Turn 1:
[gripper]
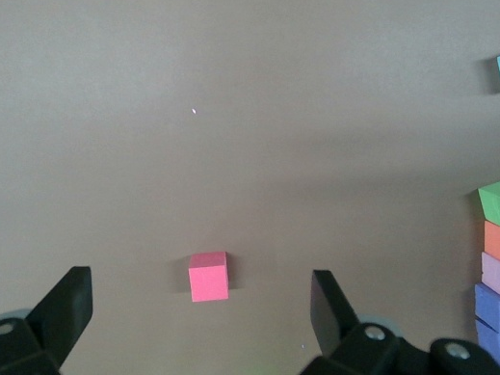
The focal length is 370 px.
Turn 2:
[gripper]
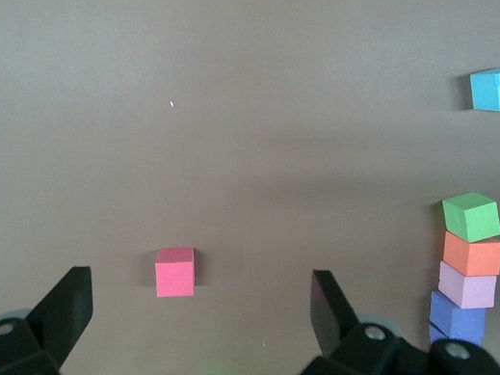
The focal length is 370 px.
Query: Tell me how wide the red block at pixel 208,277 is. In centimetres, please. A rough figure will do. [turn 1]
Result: 6
